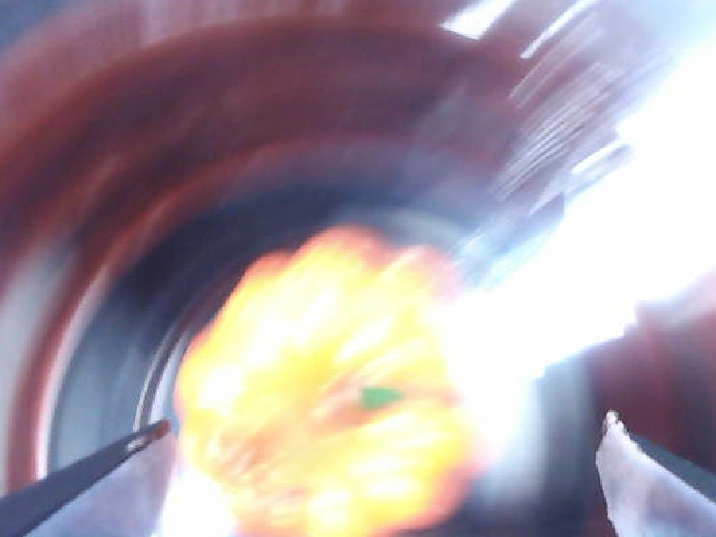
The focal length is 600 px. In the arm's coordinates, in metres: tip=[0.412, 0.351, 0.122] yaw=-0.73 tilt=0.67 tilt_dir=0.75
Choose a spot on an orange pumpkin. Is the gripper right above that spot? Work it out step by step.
Orange pumpkin: pixel (330, 409)
Where the gripper would land: (386, 438)
Offset right in the image ≈ -0.013 m
Offset up in the image ≈ 0.006 m
Image right, in the arm's axes = (cos(yaw), sin(yaw)) = (cos(-0.73), sin(-0.73)) = (0.745, -0.667)
Image up, in the arm's axes = (-sin(yaw), cos(yaw)) = (0.667, 0.745)
Move = offset right * image right + offset up * image up = -0.013 * (0.745, -0.667) + 0.006 * (0.667, 0.745) = (-0.006, 0.013) m
Goal = tip + move = (0.412, 0.351) + (-0.006, 0.013) = (0.406, 0.364) m
Distance to move = sqrt((-0.006)^2 + 0.013^2) = 0.014 m
Lined up (within 0.02 m)? 0.014 < 0.02, so yes
